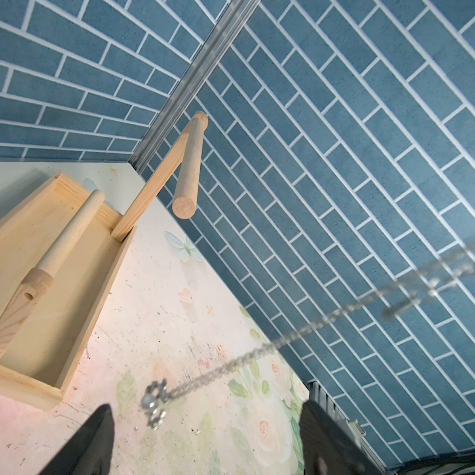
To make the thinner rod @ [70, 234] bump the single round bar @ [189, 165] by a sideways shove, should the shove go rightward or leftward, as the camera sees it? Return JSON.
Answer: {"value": "rightward"}
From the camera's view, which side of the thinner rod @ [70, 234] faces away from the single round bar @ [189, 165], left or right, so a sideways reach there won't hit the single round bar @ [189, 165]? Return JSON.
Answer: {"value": "left"}
